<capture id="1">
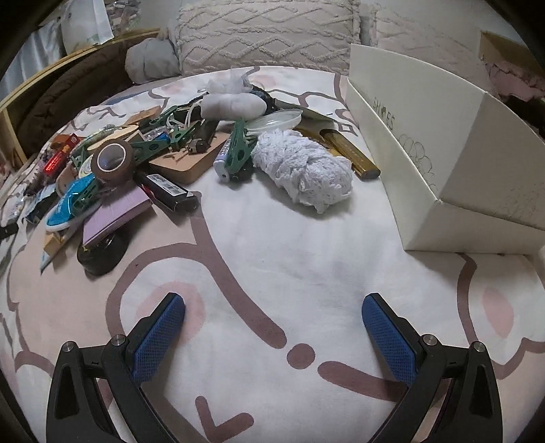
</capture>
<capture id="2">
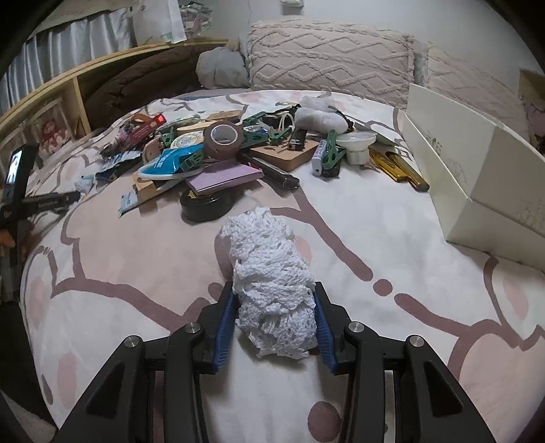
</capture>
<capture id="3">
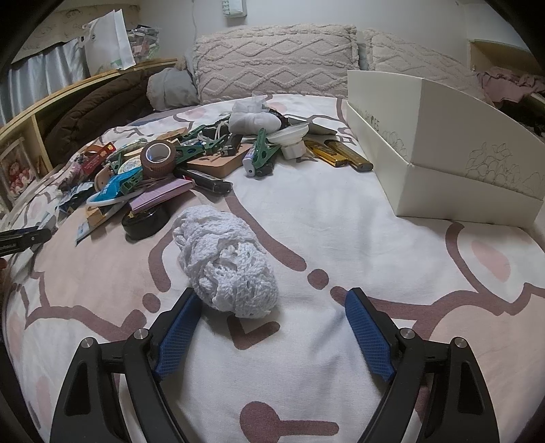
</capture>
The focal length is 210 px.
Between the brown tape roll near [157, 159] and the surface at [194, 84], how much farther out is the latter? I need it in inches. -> 20.3 inches
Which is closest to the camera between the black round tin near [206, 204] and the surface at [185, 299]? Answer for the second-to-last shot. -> the surface at [185, 299]
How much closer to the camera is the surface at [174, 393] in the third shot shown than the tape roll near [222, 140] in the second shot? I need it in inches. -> 5.5 inches
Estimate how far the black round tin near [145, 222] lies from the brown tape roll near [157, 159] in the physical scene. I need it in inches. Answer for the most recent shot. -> 3.5 inches
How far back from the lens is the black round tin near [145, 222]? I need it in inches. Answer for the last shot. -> 6.1 inches
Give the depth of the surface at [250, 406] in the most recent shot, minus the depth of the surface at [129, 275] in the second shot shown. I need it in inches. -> -2.4 inches
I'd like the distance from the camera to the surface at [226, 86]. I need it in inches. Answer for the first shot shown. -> 6.9 inches
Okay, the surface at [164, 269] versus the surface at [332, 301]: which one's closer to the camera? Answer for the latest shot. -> the surface at [332, 301]
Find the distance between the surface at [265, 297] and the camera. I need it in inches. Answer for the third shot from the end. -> 4.2 inches
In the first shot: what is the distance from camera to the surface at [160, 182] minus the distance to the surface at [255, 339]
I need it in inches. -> 2.3 inches
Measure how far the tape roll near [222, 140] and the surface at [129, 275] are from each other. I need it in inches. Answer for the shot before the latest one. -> 6.4 inches
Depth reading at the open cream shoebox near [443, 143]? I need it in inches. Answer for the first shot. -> 3.1 inches
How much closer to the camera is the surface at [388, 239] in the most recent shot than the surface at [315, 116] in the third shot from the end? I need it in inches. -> 2.2 inches
